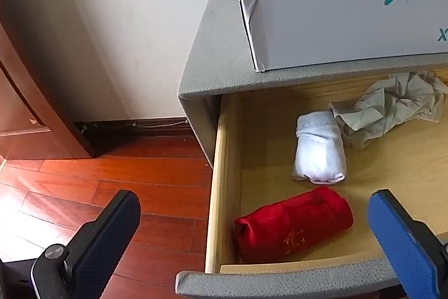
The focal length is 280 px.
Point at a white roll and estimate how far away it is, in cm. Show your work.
Location: (321, 149)
Edges: (296, 147), (343, 147)
Span in the image = 343 - 296 = 47 px
True span ≈ 5.7 cm
Distance from the camera = focal length * true span / span in the image = 280 * 5.7 / 47 = 34.0 cm
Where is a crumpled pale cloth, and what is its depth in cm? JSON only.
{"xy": [389, 108], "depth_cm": 34.4}
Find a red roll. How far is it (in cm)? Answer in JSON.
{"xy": [291, 224], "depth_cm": 24.5}
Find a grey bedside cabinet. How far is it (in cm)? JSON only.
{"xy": [211, 59], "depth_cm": 31.8}
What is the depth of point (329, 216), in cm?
26.0
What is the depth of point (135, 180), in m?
0.888
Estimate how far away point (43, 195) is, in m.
0.884
